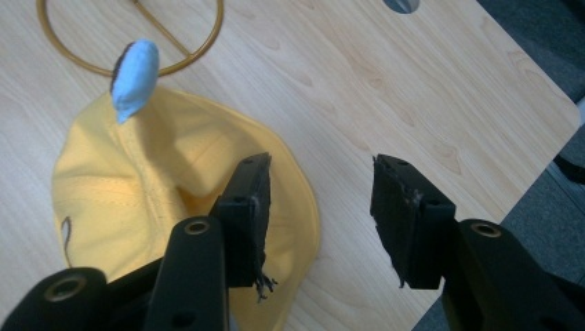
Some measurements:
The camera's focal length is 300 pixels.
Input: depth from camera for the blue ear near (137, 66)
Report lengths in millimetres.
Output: Its depth is about 131 millimetres.
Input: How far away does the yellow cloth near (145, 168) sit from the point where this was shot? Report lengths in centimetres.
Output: It's 12.6 centimetres away.
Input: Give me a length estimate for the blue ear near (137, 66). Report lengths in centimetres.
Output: Best guess, 3.8 centimetres.
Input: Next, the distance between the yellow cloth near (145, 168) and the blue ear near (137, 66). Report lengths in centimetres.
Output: It comes to 4.6 centimetres.
